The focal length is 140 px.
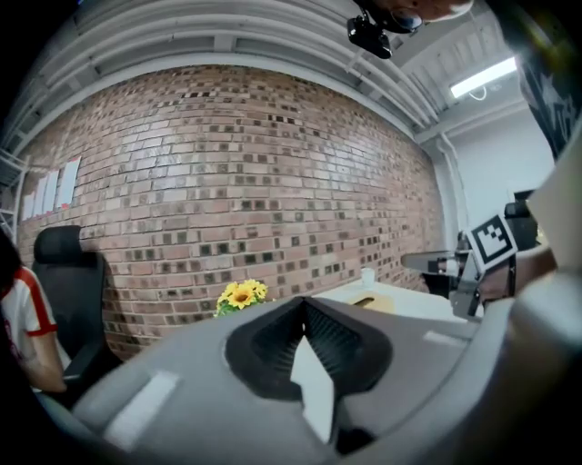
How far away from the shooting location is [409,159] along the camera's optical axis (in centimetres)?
126.2

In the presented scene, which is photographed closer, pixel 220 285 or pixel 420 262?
pixel 420 262

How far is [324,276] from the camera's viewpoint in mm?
688

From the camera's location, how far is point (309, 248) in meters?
0.668

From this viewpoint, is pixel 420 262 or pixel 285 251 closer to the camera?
pixel 420 262

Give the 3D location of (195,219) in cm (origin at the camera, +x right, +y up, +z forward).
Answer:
(-41.1, 4.6, 48.3)

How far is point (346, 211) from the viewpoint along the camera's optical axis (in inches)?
30.53

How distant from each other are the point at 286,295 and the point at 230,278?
0.268 m

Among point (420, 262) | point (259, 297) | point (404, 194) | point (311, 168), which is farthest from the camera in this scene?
point (404, 194)

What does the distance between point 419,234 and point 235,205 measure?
1719mm

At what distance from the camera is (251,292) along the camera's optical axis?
38.0cm

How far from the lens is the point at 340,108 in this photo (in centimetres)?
86.5

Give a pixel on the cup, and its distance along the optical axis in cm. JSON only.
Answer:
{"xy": [368, 276], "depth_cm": 61.3}

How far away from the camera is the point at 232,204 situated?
0.545 metres

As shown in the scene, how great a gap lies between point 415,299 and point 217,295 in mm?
812

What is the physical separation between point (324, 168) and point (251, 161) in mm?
402

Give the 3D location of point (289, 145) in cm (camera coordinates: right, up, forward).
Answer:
(-3.3, 45.8, 66.6)

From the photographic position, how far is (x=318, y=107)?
0.775m
